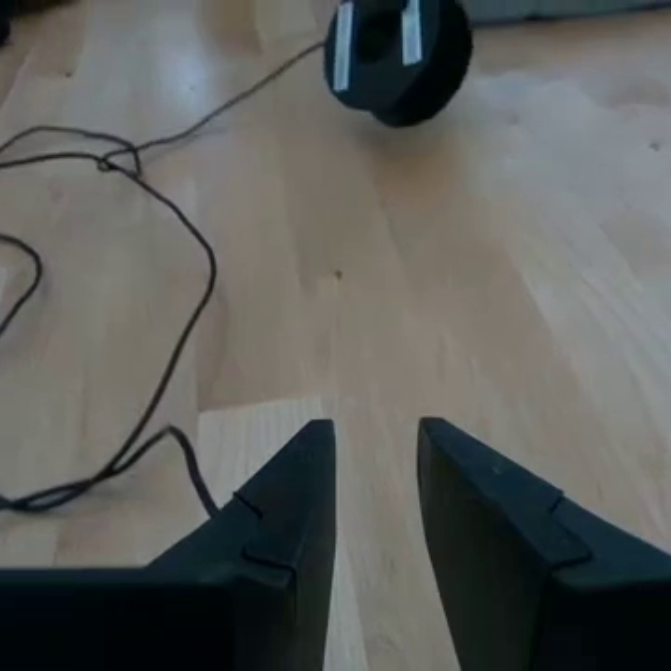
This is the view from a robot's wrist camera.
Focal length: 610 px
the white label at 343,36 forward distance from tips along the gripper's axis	25.7 cm
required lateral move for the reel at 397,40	right
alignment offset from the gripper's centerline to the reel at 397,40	2.9 cm right, 8.9 cm up
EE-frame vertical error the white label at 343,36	9.2 cm up
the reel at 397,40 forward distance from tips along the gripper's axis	24.3 cm
